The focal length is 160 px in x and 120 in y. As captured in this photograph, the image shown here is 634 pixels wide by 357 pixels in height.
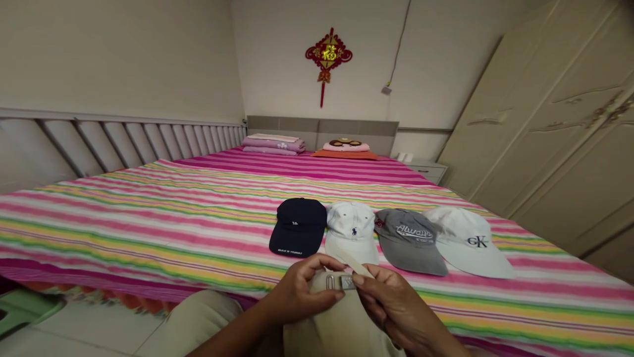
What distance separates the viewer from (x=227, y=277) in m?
0.385

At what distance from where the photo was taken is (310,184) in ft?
2.994

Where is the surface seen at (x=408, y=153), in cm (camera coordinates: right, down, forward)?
(136.6, -50.2, 216.2)

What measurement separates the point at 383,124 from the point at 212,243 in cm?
226.5

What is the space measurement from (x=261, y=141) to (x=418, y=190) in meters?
1.682

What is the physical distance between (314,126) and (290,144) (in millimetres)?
561

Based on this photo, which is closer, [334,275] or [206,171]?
[334,275]

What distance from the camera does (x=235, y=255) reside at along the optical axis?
0.418 m

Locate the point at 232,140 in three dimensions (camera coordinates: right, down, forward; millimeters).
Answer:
(-1010, -679, 2021)

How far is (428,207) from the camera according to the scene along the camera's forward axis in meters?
0.682

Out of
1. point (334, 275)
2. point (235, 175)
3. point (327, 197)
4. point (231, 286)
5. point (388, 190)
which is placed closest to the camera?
point (334, 275)

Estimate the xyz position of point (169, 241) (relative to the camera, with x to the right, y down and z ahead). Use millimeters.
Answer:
(-414, 239, 460)

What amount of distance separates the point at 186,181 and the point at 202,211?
40.9 cm

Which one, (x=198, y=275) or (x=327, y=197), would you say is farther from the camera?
(x=327, y=197)

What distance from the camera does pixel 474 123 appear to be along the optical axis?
166.9 centimetres

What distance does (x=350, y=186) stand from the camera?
2.993 feet

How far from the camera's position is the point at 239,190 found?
2.653ft

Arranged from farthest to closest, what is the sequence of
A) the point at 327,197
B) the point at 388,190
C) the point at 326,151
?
1. the point at 326,151
2. the point at 388,190
3. the point at 327,197

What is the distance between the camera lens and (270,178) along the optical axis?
0.963 meters

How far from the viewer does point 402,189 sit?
0.896m

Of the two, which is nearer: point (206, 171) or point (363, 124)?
point (206, 171)

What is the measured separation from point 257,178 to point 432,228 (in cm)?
87.1

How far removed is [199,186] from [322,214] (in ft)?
2.274
